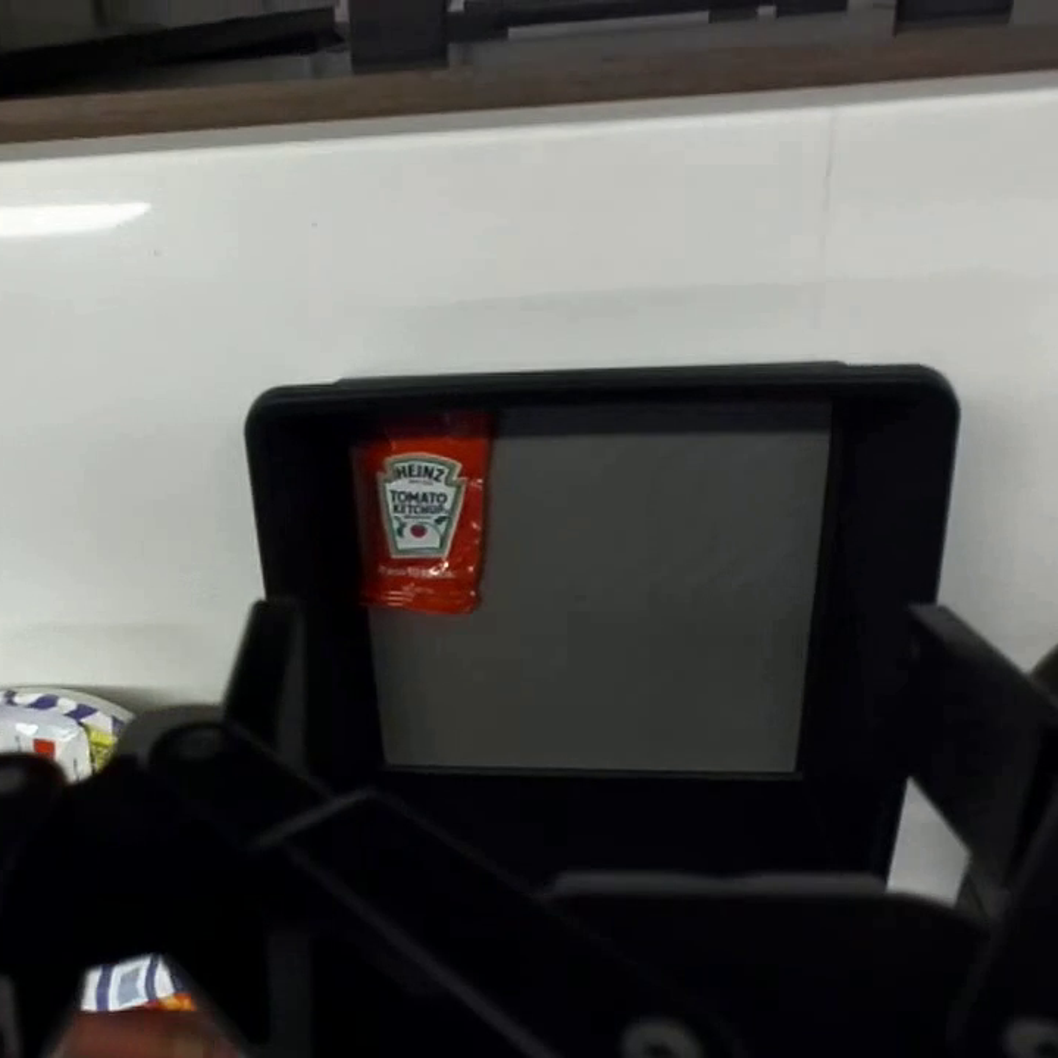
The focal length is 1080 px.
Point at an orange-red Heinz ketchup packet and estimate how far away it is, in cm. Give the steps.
Position in the image: (428, 460)
Endpoints: (362, 513), (484, 513)
Size in the image = 484 - 362 = 122 px
True size ≈ 3.8 cm
Distance = focal length · true size / size in the image = 1080 · 3.8 / 122 = 33.6 cm
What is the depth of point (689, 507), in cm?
32.0
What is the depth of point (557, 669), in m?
0.354
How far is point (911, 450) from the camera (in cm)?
27.2
